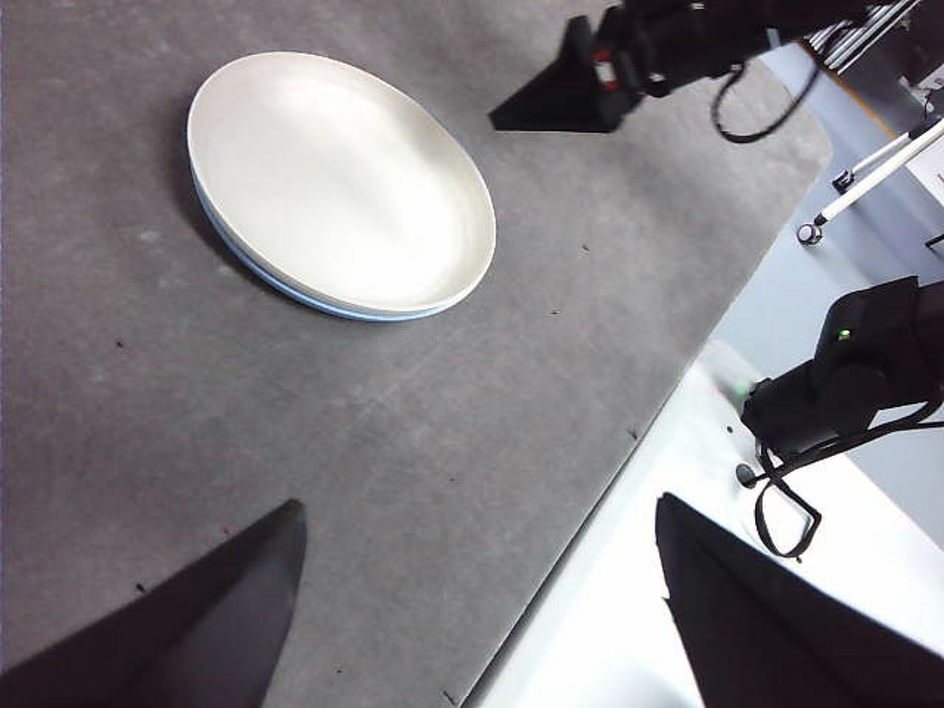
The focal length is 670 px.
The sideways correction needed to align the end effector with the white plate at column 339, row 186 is 98 mm to the left.
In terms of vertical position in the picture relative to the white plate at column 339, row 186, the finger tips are further down.
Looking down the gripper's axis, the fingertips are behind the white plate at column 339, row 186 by 360 mm.
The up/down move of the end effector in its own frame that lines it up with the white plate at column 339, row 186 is 19 mm up.
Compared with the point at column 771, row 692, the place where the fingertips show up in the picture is higher.
